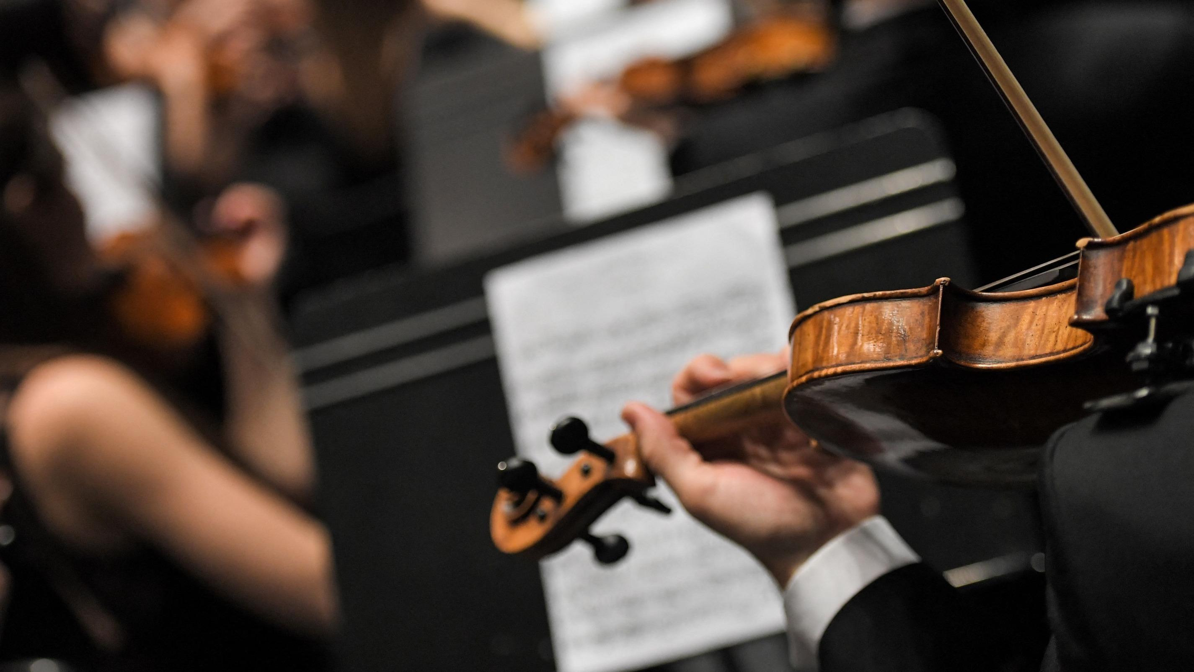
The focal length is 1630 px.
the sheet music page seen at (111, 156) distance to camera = 87.1 in
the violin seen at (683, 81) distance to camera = 74.2 in
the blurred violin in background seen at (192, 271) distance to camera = 81.7 in
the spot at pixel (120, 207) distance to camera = 87.6 in
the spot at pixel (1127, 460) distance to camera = 36.5 in
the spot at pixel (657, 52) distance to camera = 76.7 in
